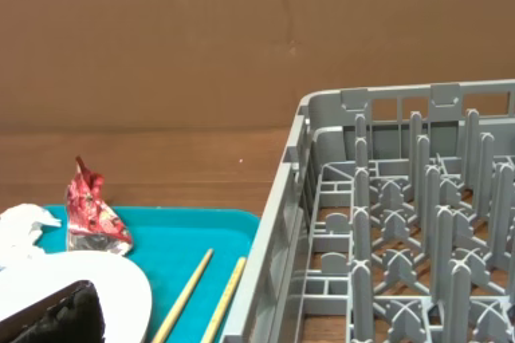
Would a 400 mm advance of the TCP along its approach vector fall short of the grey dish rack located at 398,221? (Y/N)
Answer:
N
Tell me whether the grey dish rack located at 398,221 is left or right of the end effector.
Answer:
Right
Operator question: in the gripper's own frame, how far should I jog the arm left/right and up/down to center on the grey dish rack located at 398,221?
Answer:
77 mm right; 143 mm down
